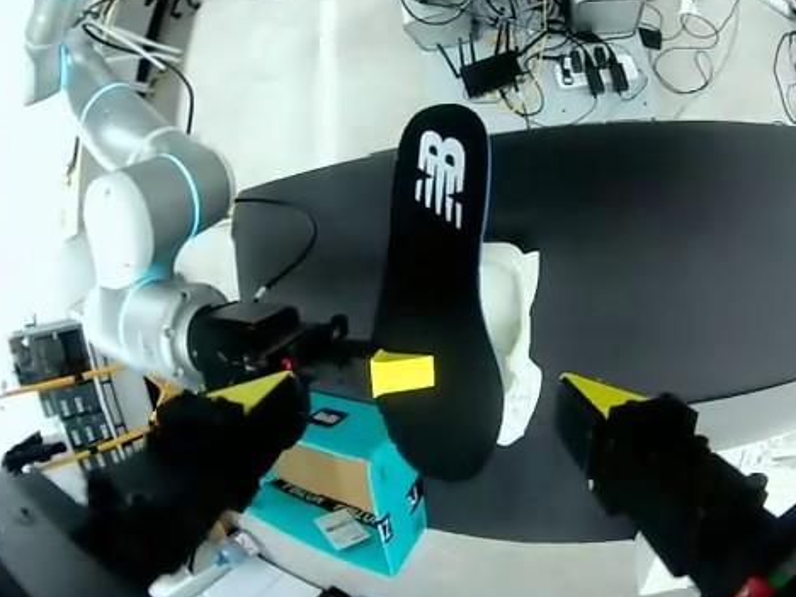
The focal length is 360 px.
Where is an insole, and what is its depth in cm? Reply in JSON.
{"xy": [443, 427], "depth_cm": 22.2}
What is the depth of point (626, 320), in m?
0.423
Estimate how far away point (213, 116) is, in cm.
182.1
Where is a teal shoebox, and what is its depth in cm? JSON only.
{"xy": [344, 466], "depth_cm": 60.5}
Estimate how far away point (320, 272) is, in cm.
59.7
